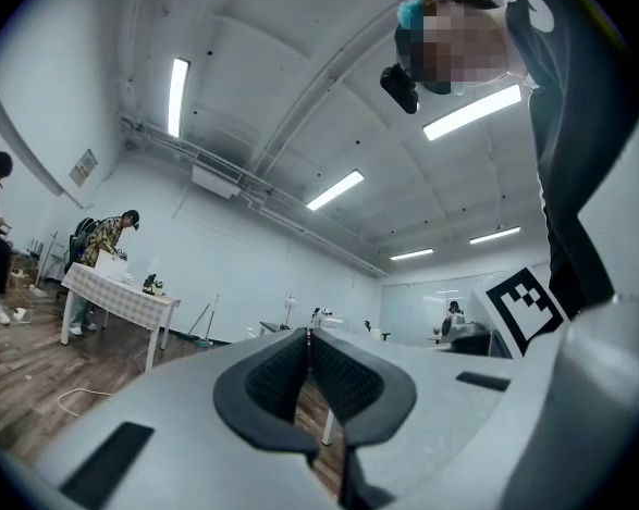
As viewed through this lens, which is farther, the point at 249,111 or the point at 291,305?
the point at 249,111

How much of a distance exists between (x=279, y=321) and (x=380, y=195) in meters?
3.63

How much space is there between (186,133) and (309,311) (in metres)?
4.66

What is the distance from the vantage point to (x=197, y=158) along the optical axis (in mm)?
2053

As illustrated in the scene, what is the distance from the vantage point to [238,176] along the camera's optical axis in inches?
98.78

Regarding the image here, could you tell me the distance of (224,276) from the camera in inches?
113.29

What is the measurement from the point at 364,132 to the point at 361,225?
2882mm

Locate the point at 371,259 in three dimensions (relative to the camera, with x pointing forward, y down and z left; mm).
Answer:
(5829, 161, -1894)

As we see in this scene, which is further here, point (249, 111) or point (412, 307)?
point (412, 307)

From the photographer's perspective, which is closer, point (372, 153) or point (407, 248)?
point (372, 153)

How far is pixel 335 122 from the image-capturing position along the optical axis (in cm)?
208.6

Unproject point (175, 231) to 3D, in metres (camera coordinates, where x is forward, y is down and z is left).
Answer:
(2.374, -0.432, 2.628)

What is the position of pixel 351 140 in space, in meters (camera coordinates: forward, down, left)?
(2.368, -1.889, -0.544)

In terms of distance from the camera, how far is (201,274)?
260.4 cm

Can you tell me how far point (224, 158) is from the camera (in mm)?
2680

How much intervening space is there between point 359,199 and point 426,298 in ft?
11.83

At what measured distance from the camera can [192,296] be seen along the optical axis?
242.4cm

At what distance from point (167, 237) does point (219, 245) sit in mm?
1001

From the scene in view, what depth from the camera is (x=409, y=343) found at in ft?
14.26

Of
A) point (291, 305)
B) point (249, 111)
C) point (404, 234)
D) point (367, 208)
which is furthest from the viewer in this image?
point (404, 234)

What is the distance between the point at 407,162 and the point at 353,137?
1107 millimetres

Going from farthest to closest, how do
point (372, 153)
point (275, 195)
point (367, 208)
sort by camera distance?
point (367, 208) > point (275, 195) > point (372, 153)

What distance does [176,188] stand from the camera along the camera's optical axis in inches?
95.14
